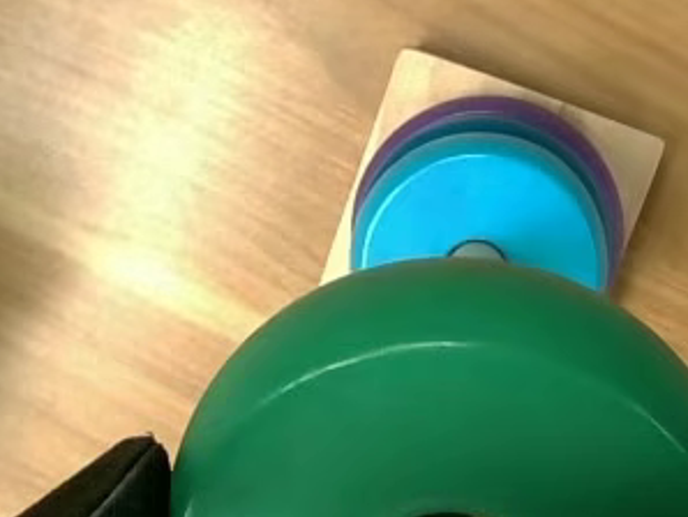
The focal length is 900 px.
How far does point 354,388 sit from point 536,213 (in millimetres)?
131

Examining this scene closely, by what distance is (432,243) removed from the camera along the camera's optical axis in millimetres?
215

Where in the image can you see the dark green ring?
(455, 400)

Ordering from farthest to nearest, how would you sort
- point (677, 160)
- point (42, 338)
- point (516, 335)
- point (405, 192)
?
point (42, 338), point (677, 160), point (405, 192), point (516, 335)

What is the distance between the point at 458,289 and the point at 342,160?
0.674 feet

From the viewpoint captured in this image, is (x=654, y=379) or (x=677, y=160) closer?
(x=654, y=379)

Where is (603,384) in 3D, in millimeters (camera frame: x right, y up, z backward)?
(25, -12, -84)

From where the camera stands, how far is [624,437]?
0.084 meters

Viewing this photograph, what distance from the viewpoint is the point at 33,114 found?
1.011 feet

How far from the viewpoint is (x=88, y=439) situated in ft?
1.088

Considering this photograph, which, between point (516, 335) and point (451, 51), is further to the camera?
point (451, 51)

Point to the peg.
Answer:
(479,252)

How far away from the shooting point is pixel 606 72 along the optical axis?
27.0cm

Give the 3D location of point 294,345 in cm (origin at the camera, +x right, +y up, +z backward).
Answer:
(-0.5, -0.8, -9.1)

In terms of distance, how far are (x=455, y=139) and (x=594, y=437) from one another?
140mm

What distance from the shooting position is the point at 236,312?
311 millimetres

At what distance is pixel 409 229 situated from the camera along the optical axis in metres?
0.215

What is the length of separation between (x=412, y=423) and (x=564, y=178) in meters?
0.133

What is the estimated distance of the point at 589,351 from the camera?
0.280 ft
